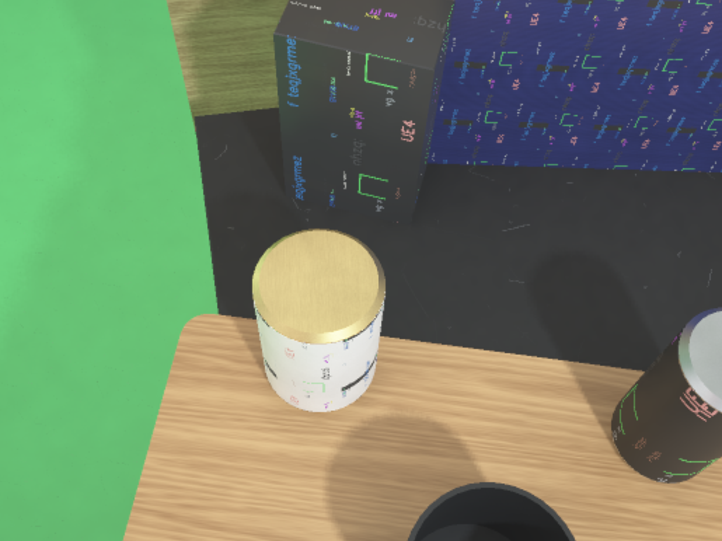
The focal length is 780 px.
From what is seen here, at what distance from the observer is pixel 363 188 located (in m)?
0.564

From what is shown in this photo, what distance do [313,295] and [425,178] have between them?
0.219 metres

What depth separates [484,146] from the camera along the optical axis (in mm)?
601

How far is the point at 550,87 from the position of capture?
54.7 cm

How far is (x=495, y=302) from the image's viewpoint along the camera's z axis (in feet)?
1.826

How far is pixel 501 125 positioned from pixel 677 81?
0.126 metres

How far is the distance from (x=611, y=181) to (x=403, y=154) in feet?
0.651

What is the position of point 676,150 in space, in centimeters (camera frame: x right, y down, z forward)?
(24.8, -9.4, 60.4)

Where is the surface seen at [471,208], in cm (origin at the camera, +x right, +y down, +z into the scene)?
(8.6, -4.8, 59.9)

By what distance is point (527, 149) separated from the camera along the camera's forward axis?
0.604m

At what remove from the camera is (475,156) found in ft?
2.006

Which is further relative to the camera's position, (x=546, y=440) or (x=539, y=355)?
(x=539, y=355)

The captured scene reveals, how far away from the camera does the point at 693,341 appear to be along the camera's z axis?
406 millimetres

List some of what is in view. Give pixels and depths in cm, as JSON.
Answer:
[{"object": "box", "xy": [359, 91], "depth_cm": 48.3}, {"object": "can", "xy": [705, 394], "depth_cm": 39.2}]

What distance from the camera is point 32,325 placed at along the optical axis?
146.9cm

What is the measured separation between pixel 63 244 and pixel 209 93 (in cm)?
90.1
